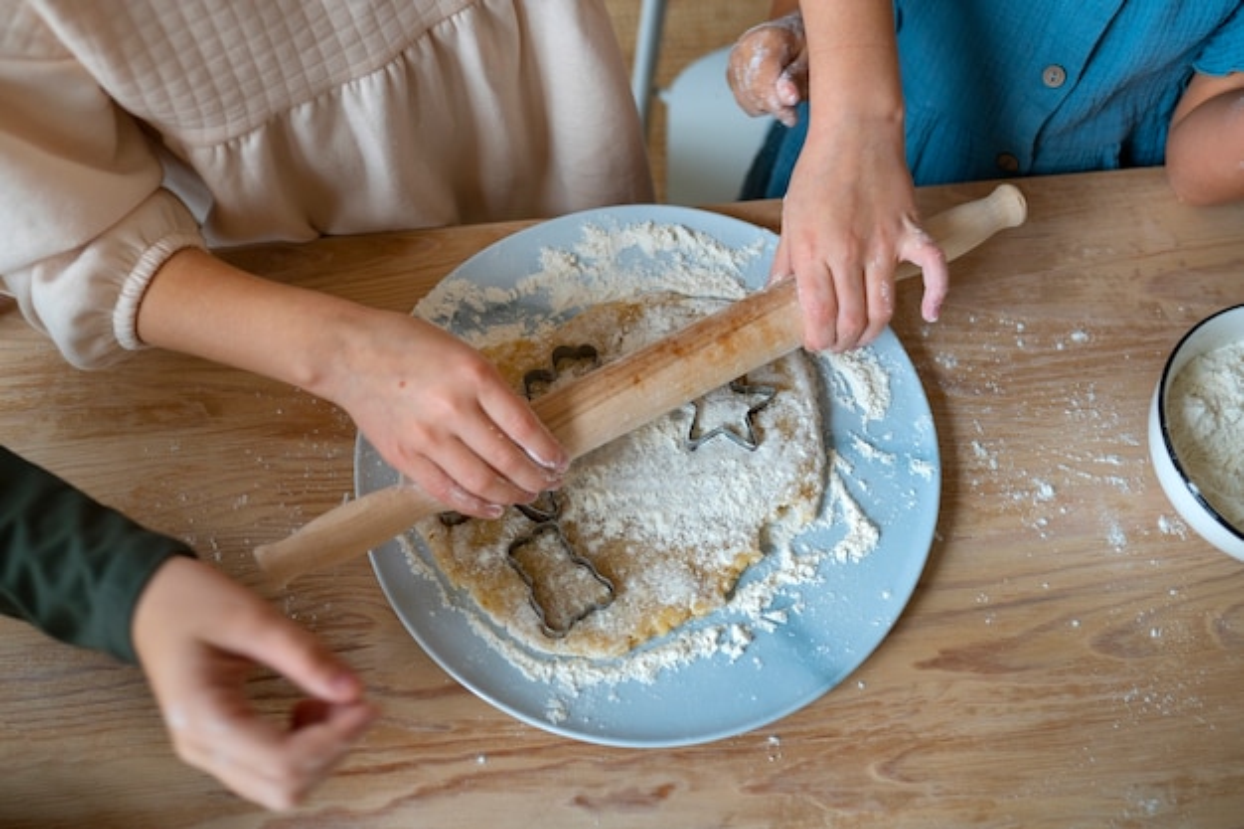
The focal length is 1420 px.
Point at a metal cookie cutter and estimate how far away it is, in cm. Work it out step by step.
Position in the image: (559, 579)
Endpoints: (527, 535), (585, 617)
Apparent size = sqrt((585 - 527)^2 + (617 - 535)^2) = 100 px
Actual size: about 5.1 cm
Distance from the camera = focal length * actual size / apparent size = 1420 * 5.1 / 100 = 72.4 cm
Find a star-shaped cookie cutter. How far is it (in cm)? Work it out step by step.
Position in the image: (726, 426)
Endpoints: (684, 444), (776, 388)
Apparent size = sqrt((776 - 684)^2 + (444 - 388)^2) = 108 px
Actual size: about 5.8 cm
Distance from the camera = focal length * actual size / apparent size = 1420 * 5.8 / 108 = 76.3 cm
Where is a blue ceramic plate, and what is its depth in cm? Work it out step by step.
Position in the image: (774, 651)
Endpoints: (416, 639), (940, 476)
Apparent size = sqrt((940 - 416)^2 + (639 - 476)^2) = 549 px
Actual size: about 28.2 cm
Distance from the camera = focal length * actual size / apparent size = 1420 * 28.2 / 549 = 72.9 cm
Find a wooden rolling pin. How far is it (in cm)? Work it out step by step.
Position in the image: (630, 394)
Endpoints: (267, 567), (1024, 203)
Apparent size = sqrt((1024 - 267)^2 + (567 - 203)^2) = 840 px
Actual size: about 43.5 cm
Distance from the camera = focal length * actual size / apparent size = 1420 * 43.5 / 840 = 73.5 cm
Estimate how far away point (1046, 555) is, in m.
0.77
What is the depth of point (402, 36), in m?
0.79
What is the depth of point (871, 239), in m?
0.77
